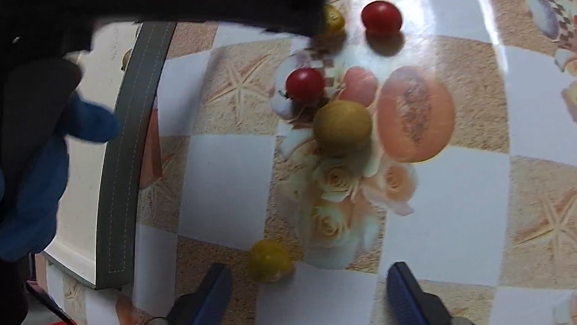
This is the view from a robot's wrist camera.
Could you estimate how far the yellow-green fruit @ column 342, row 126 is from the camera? About 12.2 cm.
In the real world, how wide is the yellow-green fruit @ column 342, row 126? About 2.7 cm.
